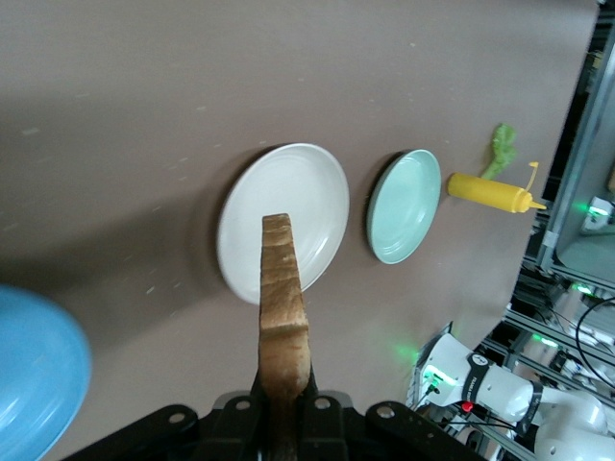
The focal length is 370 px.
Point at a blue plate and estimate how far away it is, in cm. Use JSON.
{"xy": [406, 194], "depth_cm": 65.4}
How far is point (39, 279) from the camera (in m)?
0.30
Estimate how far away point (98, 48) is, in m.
0.28
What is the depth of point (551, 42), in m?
0.94
